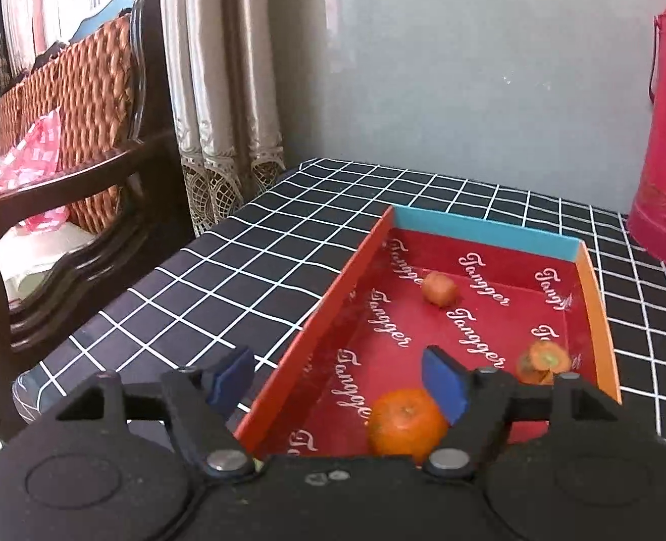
The spot at pixel [99, 17] vs the spot at pixel [537, 99]: is the first one nearer the camera?
no
How much farther from the viewer is the spot at pixel [212, 122] than the spot at pixel [466, 349]?
11.0 inches
how far away is the spot at pixel [593, 95] from the spot at pixel [466, 349]
15.7 inches
distance camera the spot at pixel [437, 98]
19.2 inches
